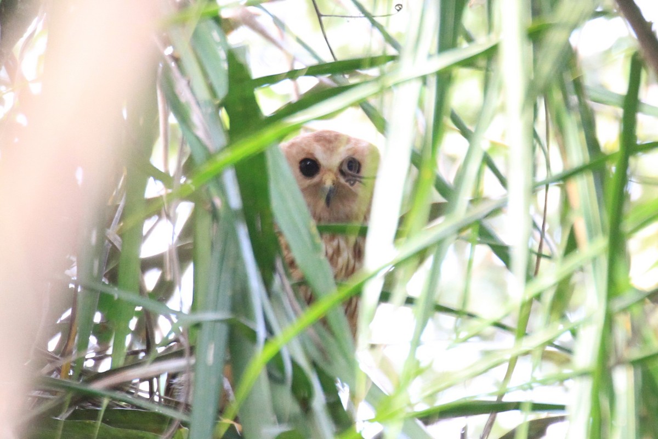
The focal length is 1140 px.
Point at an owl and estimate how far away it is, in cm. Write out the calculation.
Location: (334, 198)
Opposite edges: (330, 131), (352, 333)
Span in the image = sqrt((352 - 330)^2 + (333 - 131)^2) = 203 px
True span ≈ 26.0 cm
Depth = focal length * true span / span in the image = 1140 * 26.0 / 203 = 146.0 cm
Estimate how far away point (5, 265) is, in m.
0.859
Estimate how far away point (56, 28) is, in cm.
93.8
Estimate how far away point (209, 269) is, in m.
0.880
